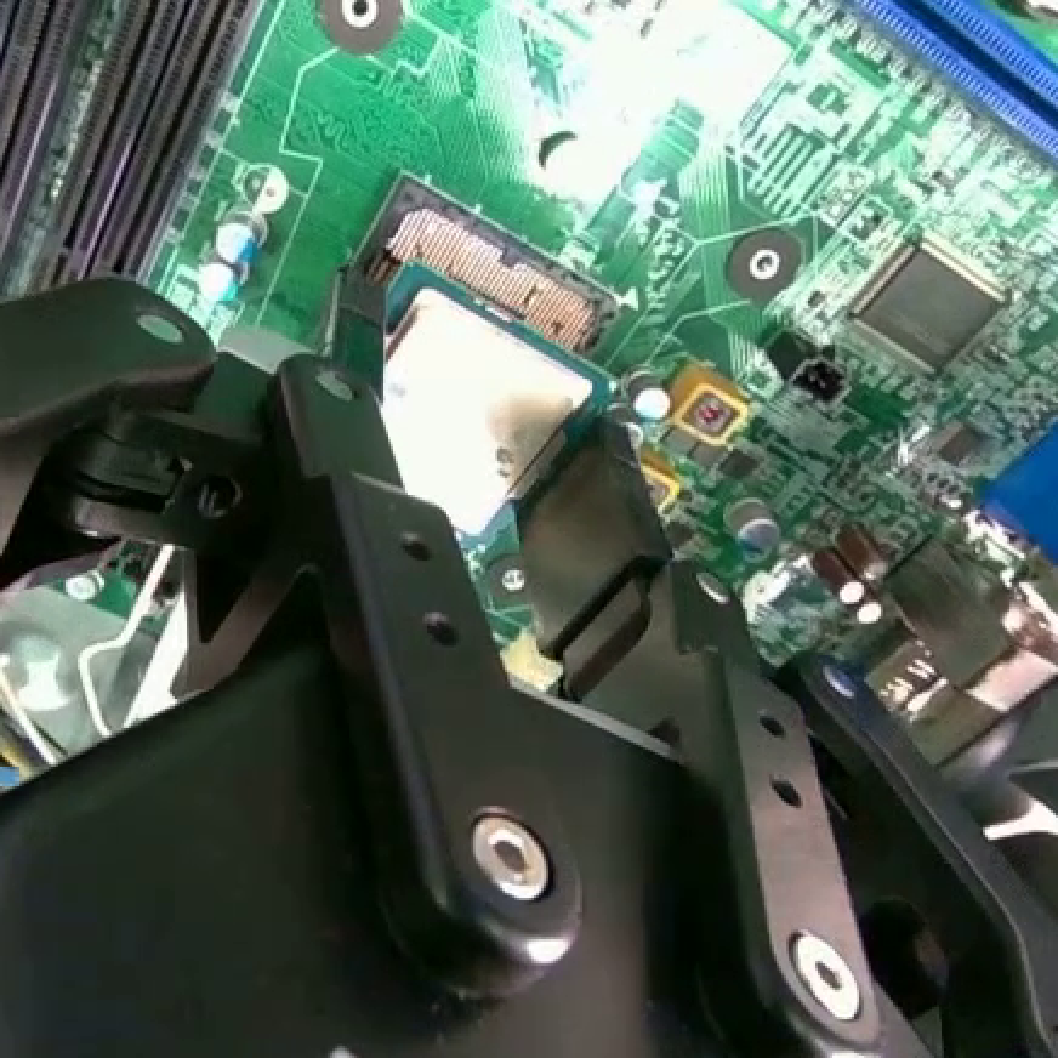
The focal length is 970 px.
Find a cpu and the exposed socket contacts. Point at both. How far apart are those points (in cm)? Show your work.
Cpu: pixel (469, 404), depth ~ 15.3 cm
Exposed socket contacts: pixel (493, 251), depth ~ 15.3 cm
Gap across the image ~ 2.5 cm
Depth gap = 15.3 - 15.3 = 0.0 cm
Total distance = sqrt(gap across the image**2 + depth gap**2) = sqrt(2.5**2 + 0.0**2) = 2.5 cm
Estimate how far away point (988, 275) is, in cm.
15.7
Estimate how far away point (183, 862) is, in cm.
6.3
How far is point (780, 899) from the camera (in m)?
0.078
